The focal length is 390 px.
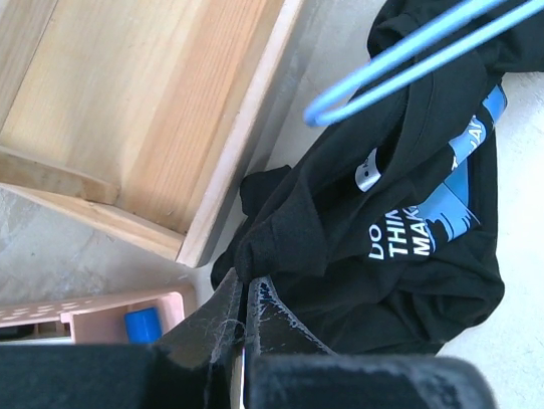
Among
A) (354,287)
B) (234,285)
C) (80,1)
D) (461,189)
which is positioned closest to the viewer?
(234,285)

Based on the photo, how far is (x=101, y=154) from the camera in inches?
13.65

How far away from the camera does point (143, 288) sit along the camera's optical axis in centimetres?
34.2

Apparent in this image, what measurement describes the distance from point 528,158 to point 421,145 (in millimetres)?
194

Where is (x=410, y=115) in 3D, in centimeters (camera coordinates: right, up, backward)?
(7.1, 4.6, -20.2)

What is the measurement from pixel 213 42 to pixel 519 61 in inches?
9.68

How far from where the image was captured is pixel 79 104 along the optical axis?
0.351 m

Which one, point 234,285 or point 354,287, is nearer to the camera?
point 234,285

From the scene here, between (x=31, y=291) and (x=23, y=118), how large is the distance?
0.515 feet

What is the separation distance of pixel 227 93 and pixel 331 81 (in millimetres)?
94

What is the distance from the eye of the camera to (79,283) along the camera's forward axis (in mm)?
345

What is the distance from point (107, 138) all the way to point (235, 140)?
130mm

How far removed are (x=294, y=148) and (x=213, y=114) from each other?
78mm

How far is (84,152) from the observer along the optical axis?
0.347m

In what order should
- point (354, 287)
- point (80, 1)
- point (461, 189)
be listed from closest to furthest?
point (354, 287) → point (461, 189) → point (80, 1)

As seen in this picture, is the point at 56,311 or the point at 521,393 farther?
the point at 521,393

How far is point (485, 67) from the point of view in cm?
27.1

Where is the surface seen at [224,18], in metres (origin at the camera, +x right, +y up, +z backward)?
(-0.043, 0.167, -0.352)

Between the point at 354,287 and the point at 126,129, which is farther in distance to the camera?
the point at 126,129

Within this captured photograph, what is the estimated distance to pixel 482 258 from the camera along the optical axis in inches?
11.09

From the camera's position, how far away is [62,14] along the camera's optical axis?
357mm

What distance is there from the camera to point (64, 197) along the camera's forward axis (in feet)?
0.966

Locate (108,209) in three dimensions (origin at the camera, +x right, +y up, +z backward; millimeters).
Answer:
(-126, -4, -300)
